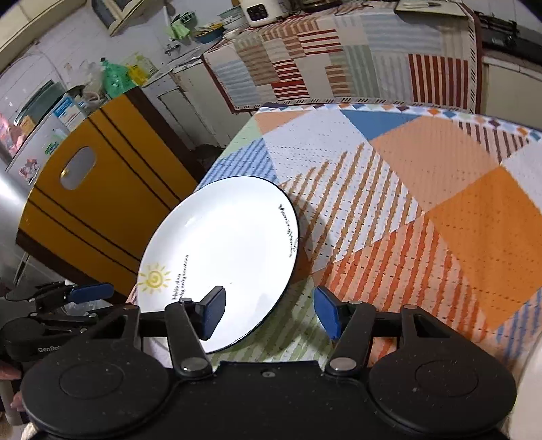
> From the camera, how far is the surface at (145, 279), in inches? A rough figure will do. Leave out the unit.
11
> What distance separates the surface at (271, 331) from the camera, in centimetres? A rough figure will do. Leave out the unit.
21
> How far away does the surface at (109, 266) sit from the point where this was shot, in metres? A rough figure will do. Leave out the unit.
0.47
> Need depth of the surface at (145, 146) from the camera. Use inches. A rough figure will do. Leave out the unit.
18
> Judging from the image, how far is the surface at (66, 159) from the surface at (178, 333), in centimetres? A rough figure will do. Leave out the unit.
52
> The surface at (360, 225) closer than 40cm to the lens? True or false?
True
